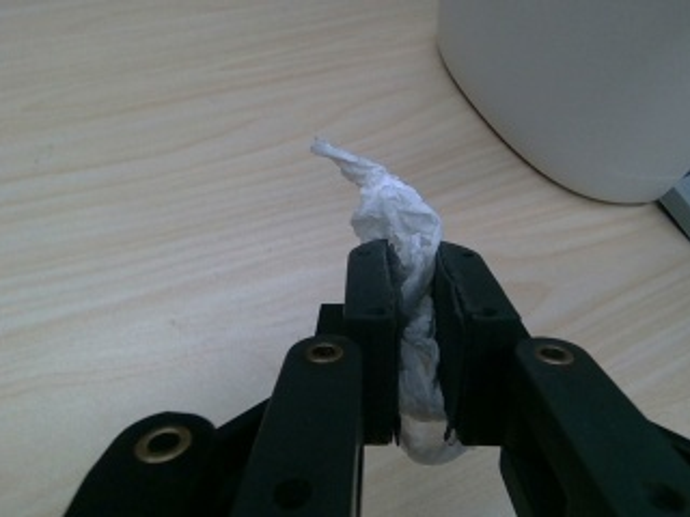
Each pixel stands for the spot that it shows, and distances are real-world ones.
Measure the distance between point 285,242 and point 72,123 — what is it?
132 millimetres

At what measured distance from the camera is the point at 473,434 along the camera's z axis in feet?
0.261

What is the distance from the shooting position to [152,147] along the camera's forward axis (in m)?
0.232

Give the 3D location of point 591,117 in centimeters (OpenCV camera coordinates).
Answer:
(10.0, -5.7, 18.3)

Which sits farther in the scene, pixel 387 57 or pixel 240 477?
pixel 387 57

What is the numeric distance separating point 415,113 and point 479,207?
7.0 cm

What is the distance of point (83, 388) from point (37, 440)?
1.9cm

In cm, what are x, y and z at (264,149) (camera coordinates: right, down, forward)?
(-3.9, -5.3, 23.1)

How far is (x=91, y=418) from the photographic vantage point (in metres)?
0.160

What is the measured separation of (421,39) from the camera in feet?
0.941

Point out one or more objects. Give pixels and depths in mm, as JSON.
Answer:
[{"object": "crumpled white tissue", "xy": [389, 210], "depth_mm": 109}]

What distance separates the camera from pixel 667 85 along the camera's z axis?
157mm

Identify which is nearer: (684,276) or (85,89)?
(684,276)

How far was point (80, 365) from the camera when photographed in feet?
0.560

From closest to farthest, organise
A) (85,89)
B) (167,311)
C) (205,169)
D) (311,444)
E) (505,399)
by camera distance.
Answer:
(311,444) → (505,399) → (167,311) → (205,169) → (85,89)

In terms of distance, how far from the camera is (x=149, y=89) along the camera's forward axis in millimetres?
256

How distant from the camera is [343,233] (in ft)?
0.669

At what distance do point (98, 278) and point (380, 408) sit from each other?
15.3 centimetres
